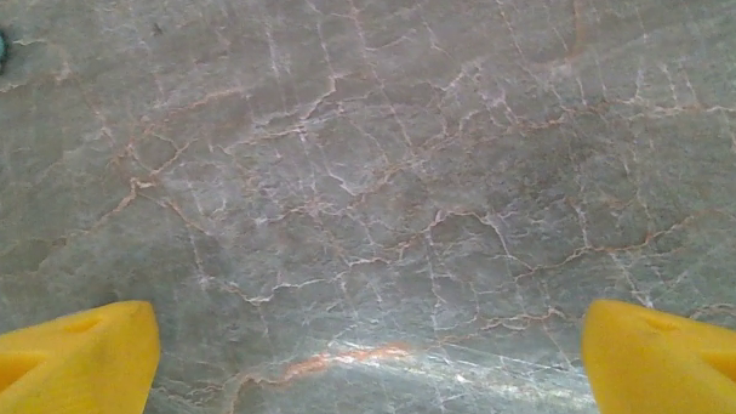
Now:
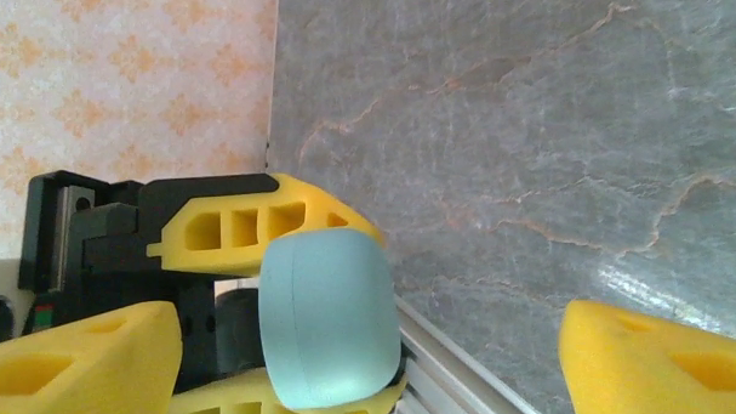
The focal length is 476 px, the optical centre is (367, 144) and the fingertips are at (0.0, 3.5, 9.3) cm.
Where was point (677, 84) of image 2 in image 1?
[205, 273]
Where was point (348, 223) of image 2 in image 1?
out of view
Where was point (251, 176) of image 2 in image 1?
out of view
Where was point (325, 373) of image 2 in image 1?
out of view
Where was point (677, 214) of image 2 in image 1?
out of view
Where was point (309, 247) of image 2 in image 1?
out of view
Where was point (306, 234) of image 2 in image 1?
out of view
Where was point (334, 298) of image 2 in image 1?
out of view
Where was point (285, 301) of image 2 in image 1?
out of view
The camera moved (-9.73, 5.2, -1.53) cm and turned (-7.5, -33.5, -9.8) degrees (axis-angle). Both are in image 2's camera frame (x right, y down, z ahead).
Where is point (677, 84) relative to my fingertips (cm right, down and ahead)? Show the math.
Same point in image 1: (205, 273)
Lens distortion: small
Without the rotation = (205, 273) rotated by (7.5, 33.5, 9.8) degrees = (478, 200)
Parallax in x = 478 - 677 = -199 px
Pixels from centre = 478 - 367 = 111 px
Depth = (focal length * move right - pixels from centre * move ahead) / parallax = (476 * (-9.73) - 111 * (-1.53)) / (-199) = (-4631.48 - (-169.83)) / (-199) = -4461.65 / (-199) = 22.4 cm
Right of the camera: about 14.8 cm
Down from the camera: about -2.8 cm
From the fingertips = (right, down, depth) - fingertips = (14.8, -2.8, 22.4) - (0.0, 3.5, 9.3) = (14.8, -6.3, 13.1) cm
Between the fingers? no
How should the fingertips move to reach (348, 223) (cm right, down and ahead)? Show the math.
Same point in image 1: out of view, so can't triangulate
Estimated depth: about 13.8 cm
Right of the camera = (x - centre x) * depth / focal length = (348 - 367) * 13.8 / 476 = -0.6 cm
Down from the camera = (y - centre y) * depth / focal length = (223 - 144) * 13.8 / 476 = 2.3 cm
From the fingertips = (right, down, depth) - fingertips = (-0.6, 2.3, 13.8) - (0.0, 3.5, 9.3) = (-0.6, -1.2, 4.5) cm
Between the fingers? no
